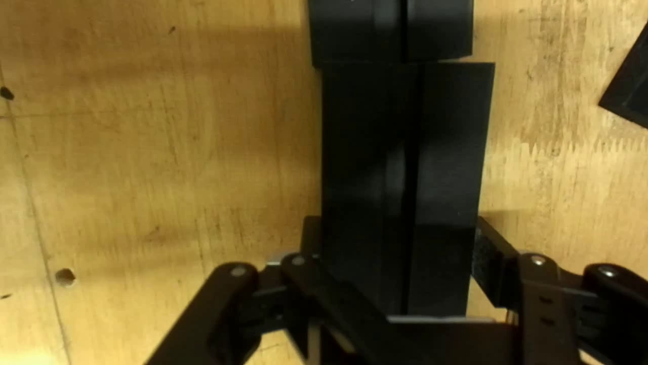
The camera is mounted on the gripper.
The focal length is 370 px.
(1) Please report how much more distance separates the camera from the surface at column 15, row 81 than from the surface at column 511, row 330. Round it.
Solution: 3 inches
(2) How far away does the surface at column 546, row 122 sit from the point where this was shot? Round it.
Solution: 7 inches
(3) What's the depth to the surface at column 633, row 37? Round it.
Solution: 6 inches
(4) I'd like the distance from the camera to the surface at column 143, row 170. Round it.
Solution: 7 inches
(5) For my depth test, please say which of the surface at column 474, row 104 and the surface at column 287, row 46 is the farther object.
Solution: the surface at column 287, row 46
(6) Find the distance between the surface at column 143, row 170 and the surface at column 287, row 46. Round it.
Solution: 3 inches
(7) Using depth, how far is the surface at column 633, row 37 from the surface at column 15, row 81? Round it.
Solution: 11 inches
